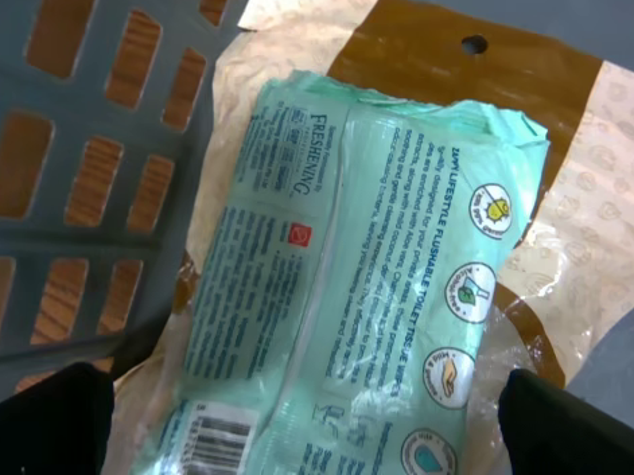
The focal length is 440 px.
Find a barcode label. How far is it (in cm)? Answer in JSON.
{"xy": [221, 432], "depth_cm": 10.1}
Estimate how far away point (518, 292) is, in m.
0.11
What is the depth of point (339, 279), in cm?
10.2
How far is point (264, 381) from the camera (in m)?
0.10
